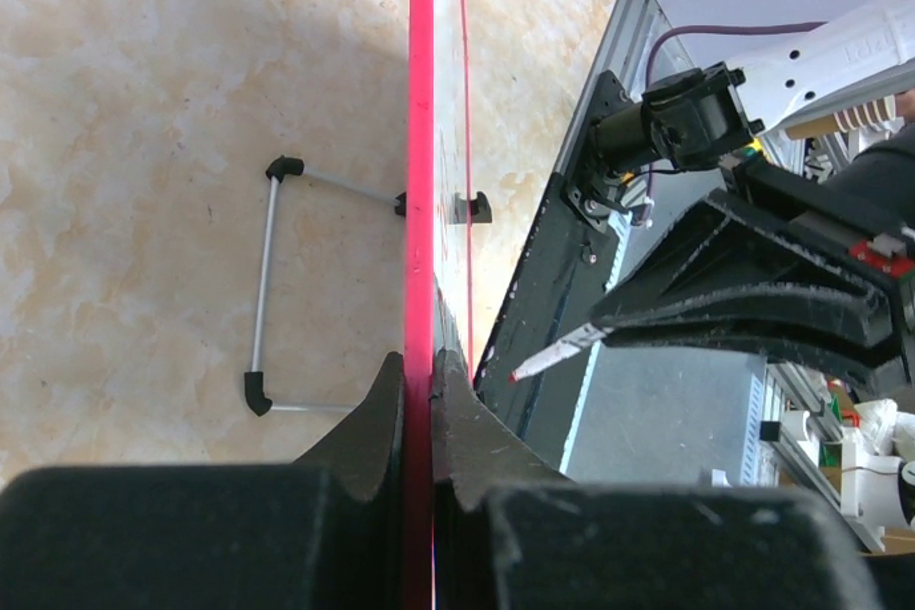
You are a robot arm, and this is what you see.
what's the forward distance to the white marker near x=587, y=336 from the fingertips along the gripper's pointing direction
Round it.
approximately 9cm
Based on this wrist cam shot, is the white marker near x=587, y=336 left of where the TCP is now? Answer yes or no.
no
